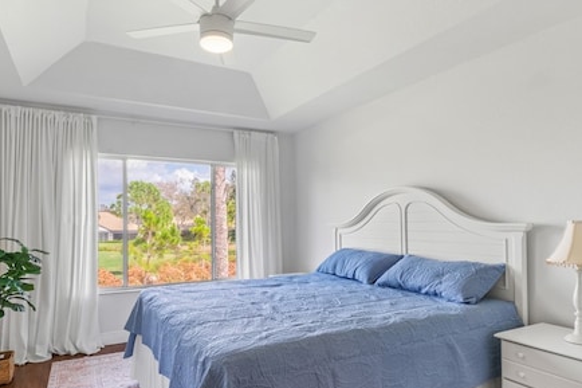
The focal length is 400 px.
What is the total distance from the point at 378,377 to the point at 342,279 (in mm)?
1731

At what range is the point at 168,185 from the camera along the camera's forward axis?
467 centimetres

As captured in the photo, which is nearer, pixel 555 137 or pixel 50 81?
pixel 555 137

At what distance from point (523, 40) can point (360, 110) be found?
166cm

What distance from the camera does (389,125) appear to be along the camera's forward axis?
3.84m

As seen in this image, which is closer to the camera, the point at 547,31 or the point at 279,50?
the point at 547,31

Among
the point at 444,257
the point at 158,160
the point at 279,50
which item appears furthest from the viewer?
the point at 158,160

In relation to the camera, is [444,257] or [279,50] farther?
[279,50]

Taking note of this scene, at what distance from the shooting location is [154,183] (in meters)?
4.58

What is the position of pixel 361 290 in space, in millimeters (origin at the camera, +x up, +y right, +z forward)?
(-748, 536, 3035)

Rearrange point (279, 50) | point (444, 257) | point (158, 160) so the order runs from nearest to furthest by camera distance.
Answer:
point (444, 257)
point (279, 50)
point (158, 160)

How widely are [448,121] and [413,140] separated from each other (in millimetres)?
374

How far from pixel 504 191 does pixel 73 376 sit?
3692 millimetres

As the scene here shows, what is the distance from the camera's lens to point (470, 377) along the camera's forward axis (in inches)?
86.1

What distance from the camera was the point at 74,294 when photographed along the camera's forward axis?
3819 mm

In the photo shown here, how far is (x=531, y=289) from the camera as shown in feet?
8.60

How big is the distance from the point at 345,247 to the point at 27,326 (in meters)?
3.19

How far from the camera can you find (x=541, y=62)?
2678 mm

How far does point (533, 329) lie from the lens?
2346mm

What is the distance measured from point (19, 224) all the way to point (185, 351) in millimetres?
2768

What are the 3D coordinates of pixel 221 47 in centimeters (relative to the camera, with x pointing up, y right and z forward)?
(89, -43, 250)

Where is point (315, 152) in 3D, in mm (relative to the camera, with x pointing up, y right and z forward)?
(492, 293, 4908)

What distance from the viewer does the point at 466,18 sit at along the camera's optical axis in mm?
2505
